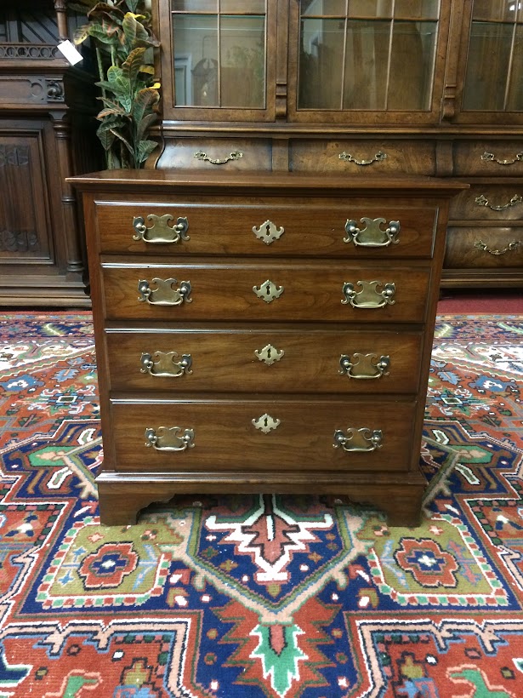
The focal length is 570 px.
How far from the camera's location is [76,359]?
8.61ft

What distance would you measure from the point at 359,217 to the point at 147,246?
18.7 inches

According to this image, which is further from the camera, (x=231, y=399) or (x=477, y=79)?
(x=477, y=79)

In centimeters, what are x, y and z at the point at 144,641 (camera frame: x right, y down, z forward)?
(-23, 57, 111)

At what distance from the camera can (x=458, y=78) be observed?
10.3 feet

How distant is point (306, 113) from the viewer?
10.2 ft

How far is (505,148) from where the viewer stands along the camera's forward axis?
10.7ft

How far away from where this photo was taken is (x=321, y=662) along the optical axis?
1.07 meters

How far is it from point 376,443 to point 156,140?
7.72 ft

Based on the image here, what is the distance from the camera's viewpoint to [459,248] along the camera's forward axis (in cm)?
341

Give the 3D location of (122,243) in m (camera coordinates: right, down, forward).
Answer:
(-0.31, -0.23, 1.26)

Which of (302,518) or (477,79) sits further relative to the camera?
(477,79)

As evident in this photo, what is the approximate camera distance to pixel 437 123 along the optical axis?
125 inches

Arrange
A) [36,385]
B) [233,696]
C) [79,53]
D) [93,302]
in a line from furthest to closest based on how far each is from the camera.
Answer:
1. [79,53]
2. [36,385]
3. [93,302]
4. [233,696]

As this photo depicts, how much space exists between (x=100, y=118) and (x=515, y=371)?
2.46m

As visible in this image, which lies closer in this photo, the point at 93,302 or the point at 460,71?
the point at 93,302

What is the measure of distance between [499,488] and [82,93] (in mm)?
2930

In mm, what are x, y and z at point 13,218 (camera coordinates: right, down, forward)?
(-1408, -740, 3213)

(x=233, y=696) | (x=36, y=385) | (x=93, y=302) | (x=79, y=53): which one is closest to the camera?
(x=233, y=696)

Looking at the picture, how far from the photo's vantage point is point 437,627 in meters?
1.15

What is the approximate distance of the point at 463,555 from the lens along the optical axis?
1364mm

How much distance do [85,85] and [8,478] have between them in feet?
7.99

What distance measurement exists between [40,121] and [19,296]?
0.97 meters
